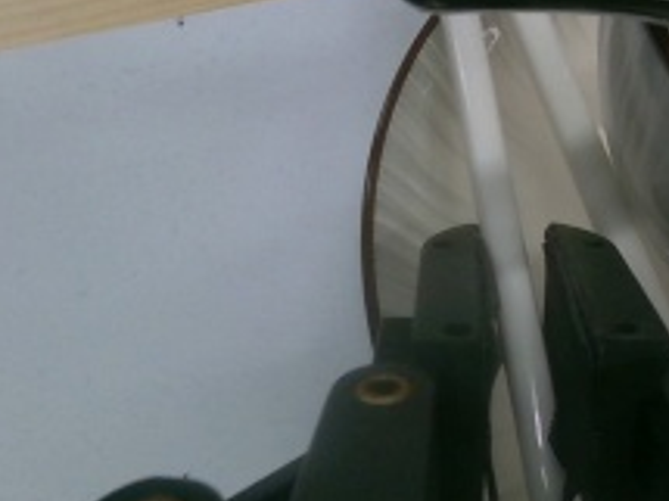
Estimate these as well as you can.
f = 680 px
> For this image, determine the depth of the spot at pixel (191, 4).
Maybe 21.1 cm.
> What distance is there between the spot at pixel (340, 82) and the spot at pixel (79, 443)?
It's about 9.4 cm.
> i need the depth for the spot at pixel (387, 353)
Roughly 7.8 cm from the viewpoint.
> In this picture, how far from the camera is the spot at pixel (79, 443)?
About 13.3 cm from the camera.
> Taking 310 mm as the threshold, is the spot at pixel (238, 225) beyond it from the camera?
no
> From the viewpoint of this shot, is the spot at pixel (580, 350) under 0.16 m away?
yes
